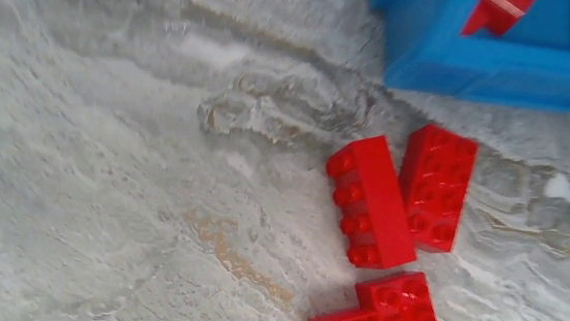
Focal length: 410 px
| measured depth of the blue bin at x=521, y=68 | 7 in. |
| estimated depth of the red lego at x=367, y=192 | 8 in. |
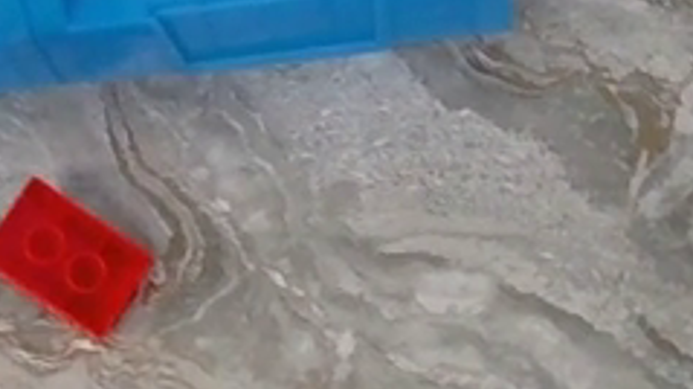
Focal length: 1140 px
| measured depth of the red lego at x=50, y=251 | 14 in. |
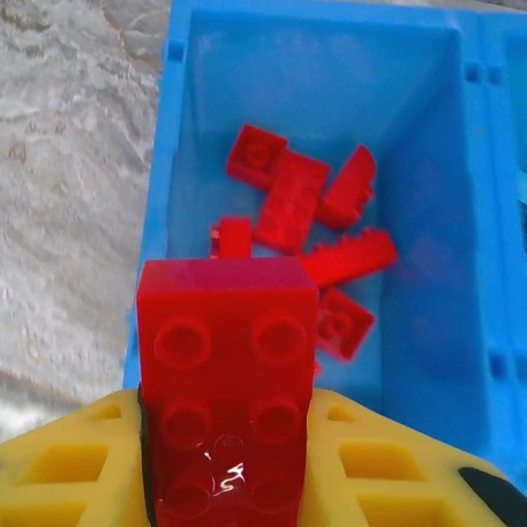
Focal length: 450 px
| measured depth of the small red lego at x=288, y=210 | 11 in. |
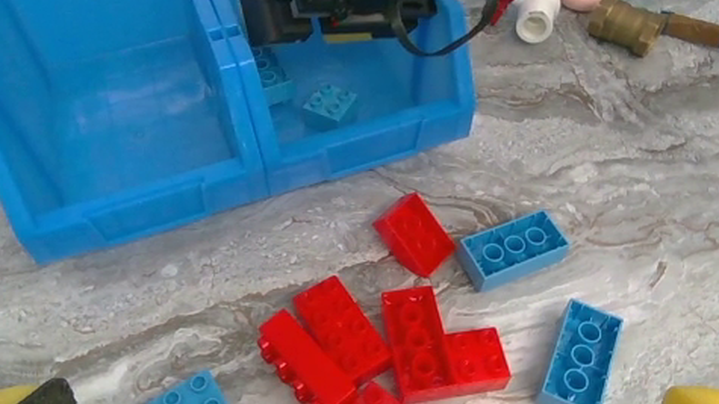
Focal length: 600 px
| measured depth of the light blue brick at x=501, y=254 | 15 in. |
